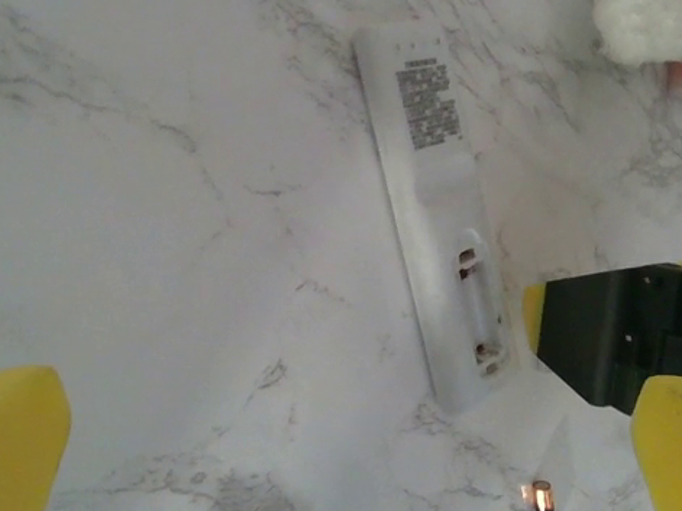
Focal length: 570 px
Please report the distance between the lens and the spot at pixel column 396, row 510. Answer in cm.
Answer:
26.3 centimeters
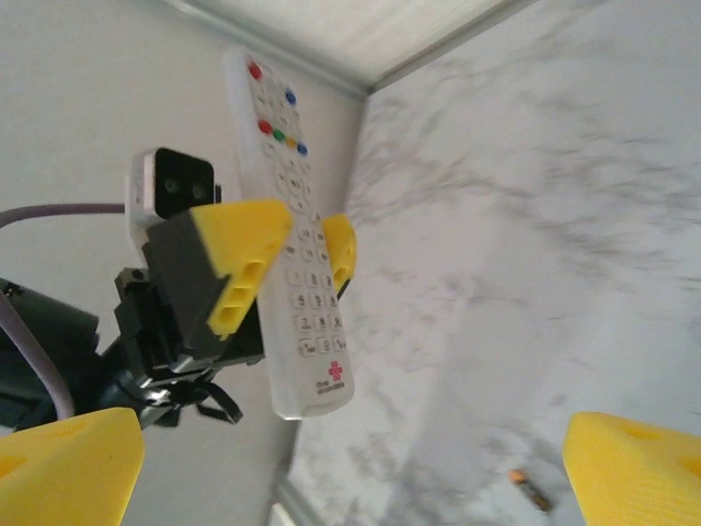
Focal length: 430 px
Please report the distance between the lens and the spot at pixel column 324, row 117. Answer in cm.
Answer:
81.3 centimeters
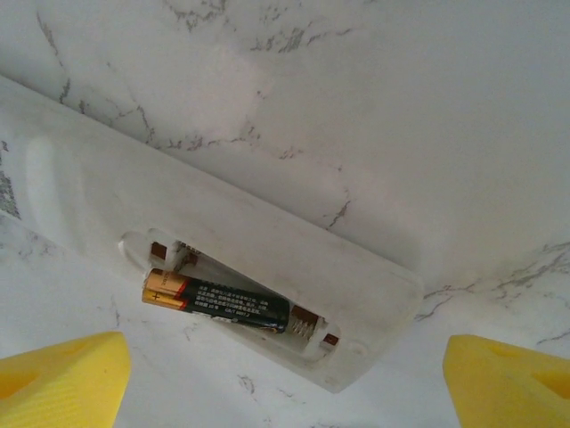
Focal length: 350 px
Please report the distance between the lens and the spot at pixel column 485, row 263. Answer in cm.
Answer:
9.4 centimeters
